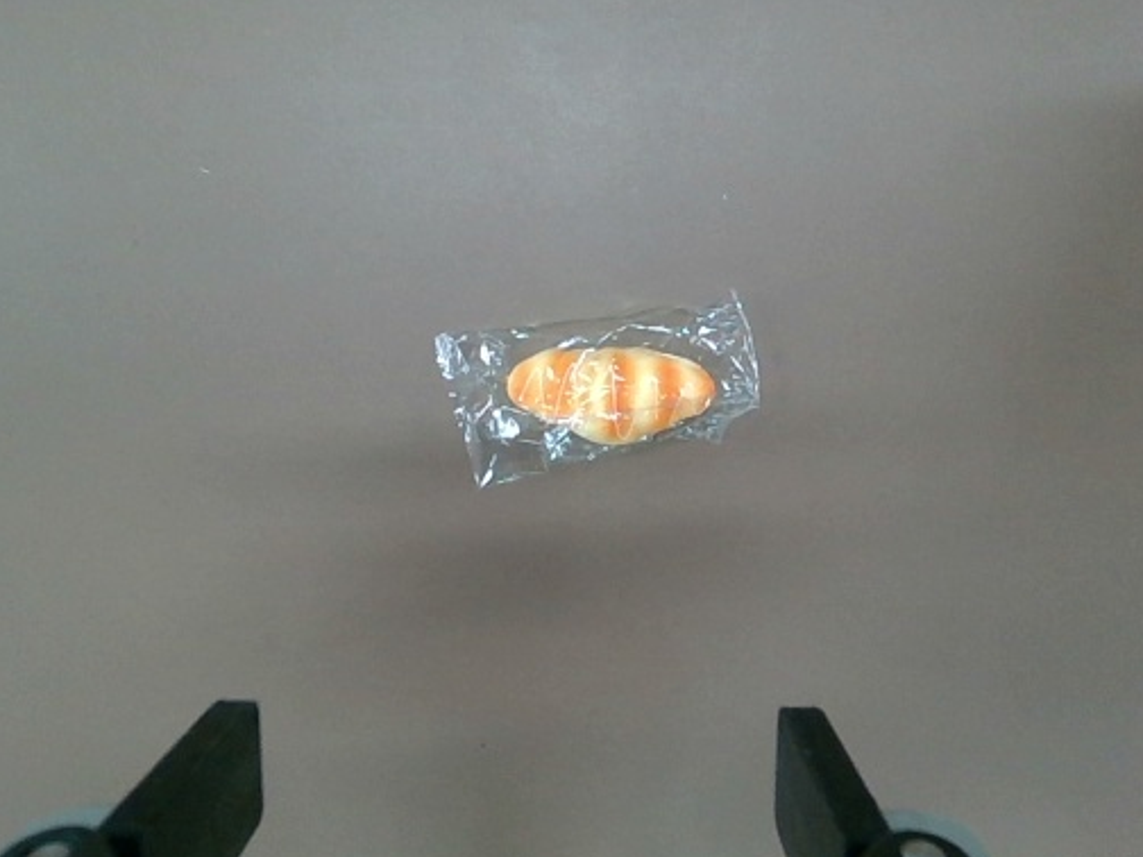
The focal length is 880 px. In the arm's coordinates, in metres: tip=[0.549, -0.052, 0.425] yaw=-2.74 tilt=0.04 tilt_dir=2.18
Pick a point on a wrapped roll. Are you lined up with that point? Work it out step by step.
Wrapped roll: at (608, 393)
Going straight down, the gripper lands at: (549, 352)
Offset right in the image ≈ 0.036 m
Offset up in the image ≈ -0.025 m
Image right, in the arm's axes = (cos(yaw), sin(yaw)) = (cos(-2.74), sin(-2.74)) = (-0.920, -0.391)
Image up, in the arm's axes = (-sin(yaw), cos(yaw)) = (0.391, -0.920)
Move = offset right · image right + offset up · image up = 0.036 · (-0.920, -0.391) + (-0.025) · (0.391, -0.920) = (-0.043, 0.009) m
New position = tip + move = (0.549, -0.052) + (-0.043, 0.009) = (0.506, -0.043) m
Distance to move = √((-0.043)² + 0.009²) = 0.044 m
Lined up (within 0.02 m)? 0.044 ≥ 0.02, so no
